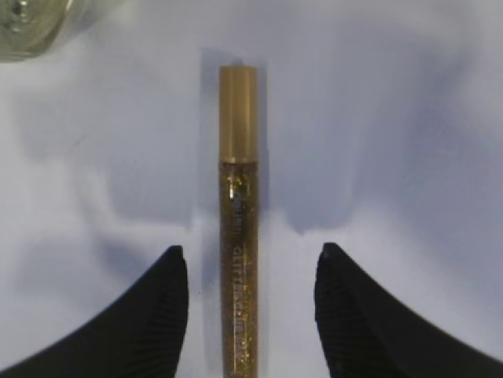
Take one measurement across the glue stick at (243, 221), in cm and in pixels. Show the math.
Physical size: about 1.4 cm
Endpoints: (220, 221), (258, 221)
Size in the image = 258 - 220 = 38 px
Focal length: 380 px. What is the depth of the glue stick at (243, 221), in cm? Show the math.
Distance from the camera = focal length * physical size / size in the image = 380 * 1.4 / 38 = 14.0 cm
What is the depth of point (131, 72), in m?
0.14
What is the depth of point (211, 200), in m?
0.15
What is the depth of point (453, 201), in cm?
13.9
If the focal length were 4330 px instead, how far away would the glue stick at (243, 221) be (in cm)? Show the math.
Distance from the camera = focal length * physical size / size in the image = 4330 * 1.4 / 38 = 159.5 cm
